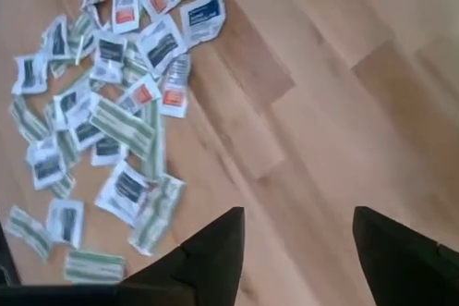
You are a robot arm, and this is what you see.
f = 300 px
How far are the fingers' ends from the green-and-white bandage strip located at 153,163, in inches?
Straight-line range from the fingertips to the green-and-white bandage strip located at 153,163: 9.4 inches.
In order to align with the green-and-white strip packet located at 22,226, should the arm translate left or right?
To center on the green-and-white strip packet located at 22,226, the arm must translate left.
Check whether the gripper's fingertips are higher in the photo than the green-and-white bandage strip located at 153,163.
No.
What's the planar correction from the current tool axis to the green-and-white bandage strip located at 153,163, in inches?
To center the green-and-white bandage strip located at 153,163 on the tool axis, the gripper moves 5.3 inches left and 2.0 inches down.
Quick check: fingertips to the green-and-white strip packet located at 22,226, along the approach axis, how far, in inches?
The forward distance from the fingertips along the gripper's pointing direction to the green-and-white strip packet located at 22,226 is 8.5 inches.
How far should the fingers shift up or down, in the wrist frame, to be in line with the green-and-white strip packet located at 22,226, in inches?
The gripper-frame vertical offset from the gripper line to the green-and-white strip packet located at 22,226 comes out to 5.6 inches down.
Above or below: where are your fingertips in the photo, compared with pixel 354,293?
In the photo, the fingertips are above pixel 354,293.
